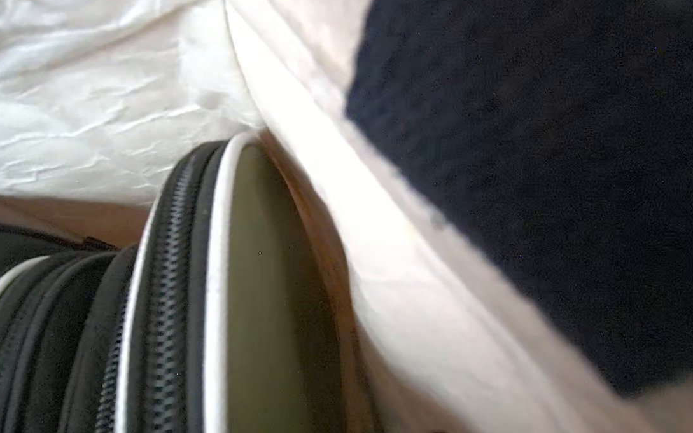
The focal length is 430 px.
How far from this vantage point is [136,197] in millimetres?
164

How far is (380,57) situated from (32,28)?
7.9 centimetres

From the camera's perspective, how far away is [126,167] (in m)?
0.15

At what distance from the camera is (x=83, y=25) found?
0.289 ft

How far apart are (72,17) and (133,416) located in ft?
0.25

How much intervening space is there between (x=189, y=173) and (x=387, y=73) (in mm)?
48

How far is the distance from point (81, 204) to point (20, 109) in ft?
0.17

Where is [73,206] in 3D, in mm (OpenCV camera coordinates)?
(-112, -4, 162)

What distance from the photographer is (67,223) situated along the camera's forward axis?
0.17 metres

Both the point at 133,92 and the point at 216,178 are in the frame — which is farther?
the point at 133,92

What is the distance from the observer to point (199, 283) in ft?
0.25

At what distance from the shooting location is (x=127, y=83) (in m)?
0.12

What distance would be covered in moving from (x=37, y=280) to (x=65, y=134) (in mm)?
45

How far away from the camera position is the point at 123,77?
113mm

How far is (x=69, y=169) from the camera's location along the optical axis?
0.14m

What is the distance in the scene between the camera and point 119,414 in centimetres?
6.8

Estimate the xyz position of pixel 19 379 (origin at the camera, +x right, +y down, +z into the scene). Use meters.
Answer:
(-0.078, 0.036, 0.094)

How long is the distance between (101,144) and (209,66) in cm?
5.2

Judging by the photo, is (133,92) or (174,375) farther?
(133,92)

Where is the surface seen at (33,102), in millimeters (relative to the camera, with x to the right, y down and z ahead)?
(-92, -31, 115)
